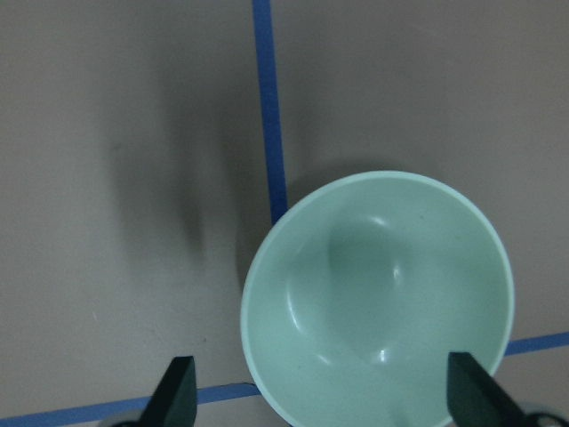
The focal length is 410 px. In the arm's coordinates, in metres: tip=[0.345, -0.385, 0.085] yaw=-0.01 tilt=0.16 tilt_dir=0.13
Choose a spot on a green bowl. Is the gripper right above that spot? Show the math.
Green bowl: pixel (382, 276)
Spot straight below the gripper: (290, 306)
Gap right in the image ~ 0.055 m
Gap up in the image ~ 0.014 m
Image right, in the arm's axes = (cos(yaw), sin(yaw)) = (cos(-0.01), sin(-0.01)) = (1.000, -0.010)
Image up, in the arm's axes = (-sin(yaw), cos(yaw)) = (0.010, 1.000)
Move = gap right * image right + gap up * image up = 0.055 * (1.000, -0.010) + 0.014 * (0.010, 1.000) = (0.055, 0.013) m
Target = tip + move = (0.345, -0.385) + (0.055, 0.013) = (0.400, -0.372) m
Length of the move = sqrt(0.055**2 + 0.013**2) = 0.057 m
Lined up (within 0.02 m)? 0.057 >= 0.02, so no
